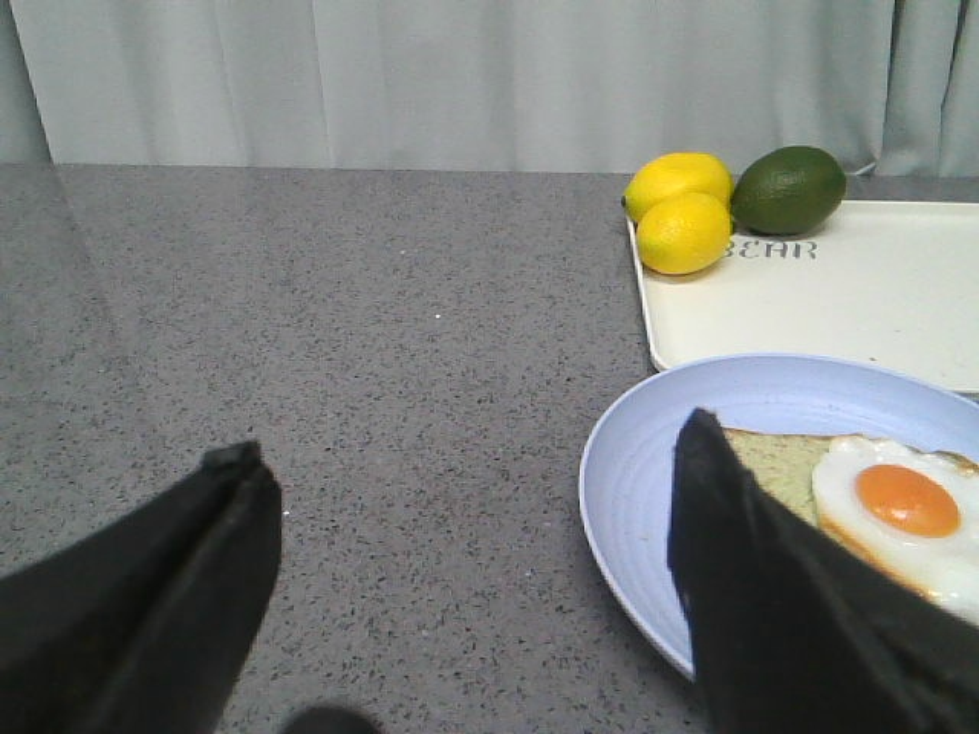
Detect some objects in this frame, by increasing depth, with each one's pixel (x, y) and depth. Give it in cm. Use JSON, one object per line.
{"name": "fried egg", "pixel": [912, 514], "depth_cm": 30.7}
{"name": "bread slice", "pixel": [782, 465], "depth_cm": 34.9}
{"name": "light blue plate", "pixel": [626, 462], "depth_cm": 37.0}
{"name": "yellow lemon", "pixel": [686, 233], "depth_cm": 52.4}
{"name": "white cutting board", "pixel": [892, 285], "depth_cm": 53.8}
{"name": "yellow lemon", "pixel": [669, 175], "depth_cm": 57.7}

